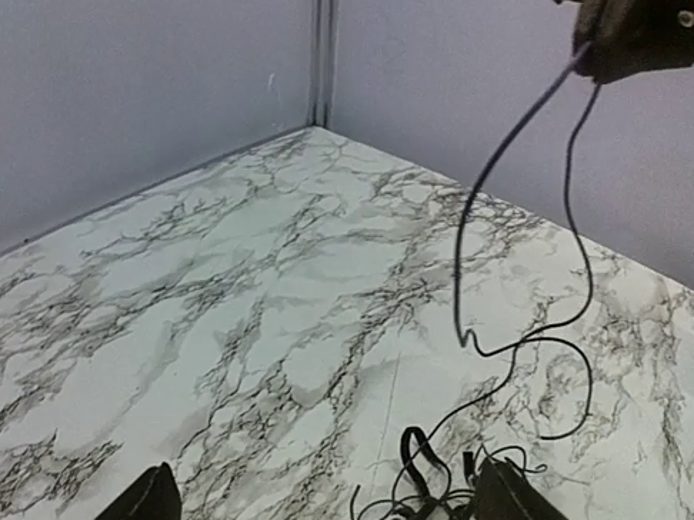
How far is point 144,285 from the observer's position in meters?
0.46

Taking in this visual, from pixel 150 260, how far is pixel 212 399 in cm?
19.9

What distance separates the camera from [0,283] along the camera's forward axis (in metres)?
0.43

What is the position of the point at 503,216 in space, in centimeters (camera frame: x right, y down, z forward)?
(20.6, -5.6, 61.1)

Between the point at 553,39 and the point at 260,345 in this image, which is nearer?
the point at 260,345

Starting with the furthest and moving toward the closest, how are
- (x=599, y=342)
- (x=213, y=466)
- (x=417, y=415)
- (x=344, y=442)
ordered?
(x=599, y=342)
(x=417, y=415)
(x=344, y=442)
(x=213, y=466)

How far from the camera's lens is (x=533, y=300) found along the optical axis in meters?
0.48

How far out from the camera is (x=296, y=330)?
1.391 feet

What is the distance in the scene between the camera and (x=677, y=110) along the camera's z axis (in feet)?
1.59

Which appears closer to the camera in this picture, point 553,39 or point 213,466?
point 213,466

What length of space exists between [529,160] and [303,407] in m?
0.49

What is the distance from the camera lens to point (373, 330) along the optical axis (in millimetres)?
431

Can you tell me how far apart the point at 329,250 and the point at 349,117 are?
1.299ft

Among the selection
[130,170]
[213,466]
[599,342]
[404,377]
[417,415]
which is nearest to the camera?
[213,466]

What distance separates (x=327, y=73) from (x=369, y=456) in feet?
2.20

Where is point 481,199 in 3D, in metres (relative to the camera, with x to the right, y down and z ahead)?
(0.185, -0.082, 0.642)

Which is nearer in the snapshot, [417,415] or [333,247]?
[417,415]

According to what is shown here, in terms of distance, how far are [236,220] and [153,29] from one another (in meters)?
0.27

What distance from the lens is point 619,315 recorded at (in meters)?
0.46

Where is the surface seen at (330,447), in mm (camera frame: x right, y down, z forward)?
(-11, 136, 331)

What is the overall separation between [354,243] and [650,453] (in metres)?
0.37

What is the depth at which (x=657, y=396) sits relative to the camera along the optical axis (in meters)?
0.38

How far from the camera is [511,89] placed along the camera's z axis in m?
0.62
